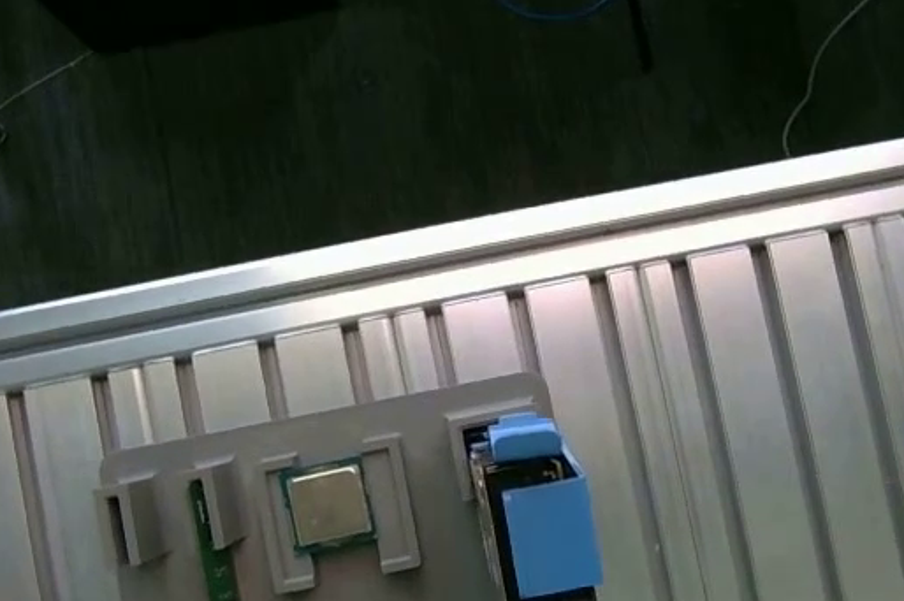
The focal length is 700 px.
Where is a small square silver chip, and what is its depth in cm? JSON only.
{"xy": [328, 503], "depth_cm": 30.0}
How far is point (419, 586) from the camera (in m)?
0.312
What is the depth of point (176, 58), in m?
1.108
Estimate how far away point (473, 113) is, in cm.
112.5
